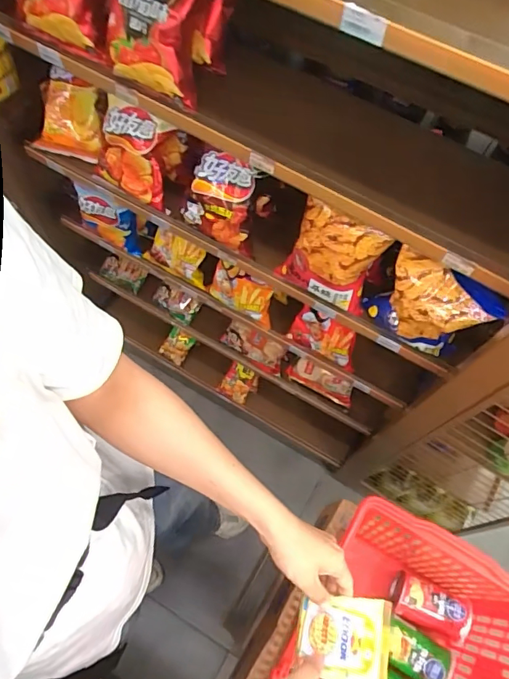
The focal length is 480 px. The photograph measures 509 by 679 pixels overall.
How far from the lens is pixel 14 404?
32.1cm

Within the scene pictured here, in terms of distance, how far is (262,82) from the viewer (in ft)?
2.688

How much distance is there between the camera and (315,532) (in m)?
0.555

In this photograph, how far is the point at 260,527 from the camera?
0.531 m

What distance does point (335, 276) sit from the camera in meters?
0.768

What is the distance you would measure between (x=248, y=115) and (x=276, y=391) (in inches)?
33.47

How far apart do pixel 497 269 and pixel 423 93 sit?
33.6 cm

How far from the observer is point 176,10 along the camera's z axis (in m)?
0.634

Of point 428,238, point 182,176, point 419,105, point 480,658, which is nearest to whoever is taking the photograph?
point 428,238

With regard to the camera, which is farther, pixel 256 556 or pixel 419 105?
pixel 256 556

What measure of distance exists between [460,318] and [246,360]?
72.0 centimetres

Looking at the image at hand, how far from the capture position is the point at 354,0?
49.1 cm

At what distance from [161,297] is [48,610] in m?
0.997

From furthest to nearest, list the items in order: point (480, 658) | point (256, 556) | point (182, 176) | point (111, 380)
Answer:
point (256, 556), point (182, 176), point (480, 658), point (111, 380)

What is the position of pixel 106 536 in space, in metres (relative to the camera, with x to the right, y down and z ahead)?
(-0.155, 0.207, 0.509)

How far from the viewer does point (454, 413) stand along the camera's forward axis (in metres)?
0.756

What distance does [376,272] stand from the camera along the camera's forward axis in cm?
89.9

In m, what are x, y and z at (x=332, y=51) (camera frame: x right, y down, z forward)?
(0.123, -0.455, 0.767)

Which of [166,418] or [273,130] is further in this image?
[273,130]

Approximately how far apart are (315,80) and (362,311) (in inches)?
15.55

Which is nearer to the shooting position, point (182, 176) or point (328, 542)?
point (328, 542)

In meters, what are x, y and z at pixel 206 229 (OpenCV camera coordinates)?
(-0.086, -0.198, 0.872)

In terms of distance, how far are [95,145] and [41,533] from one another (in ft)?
2.520
